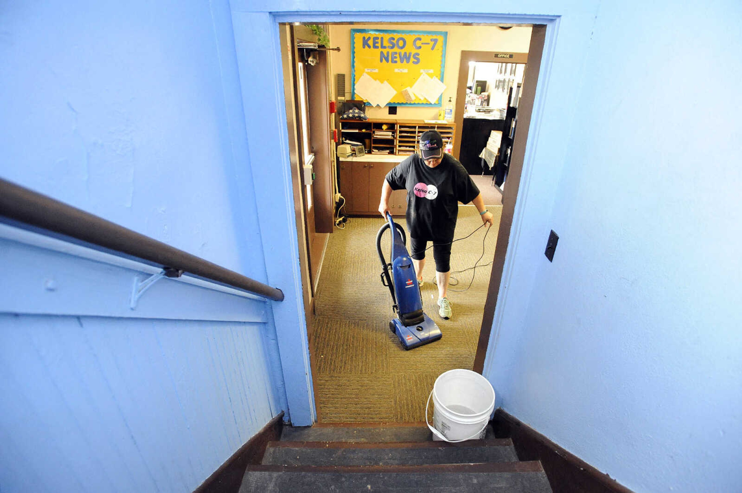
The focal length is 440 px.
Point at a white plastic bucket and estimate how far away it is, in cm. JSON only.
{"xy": [460, 405], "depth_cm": 199.5}
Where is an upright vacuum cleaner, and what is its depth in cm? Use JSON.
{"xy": [404, 291], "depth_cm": 250.1}
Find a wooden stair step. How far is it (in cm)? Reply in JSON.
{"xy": [386, 454], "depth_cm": 180.8}
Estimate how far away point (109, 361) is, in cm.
102.7
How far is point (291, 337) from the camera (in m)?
1.808
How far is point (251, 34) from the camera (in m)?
1.380
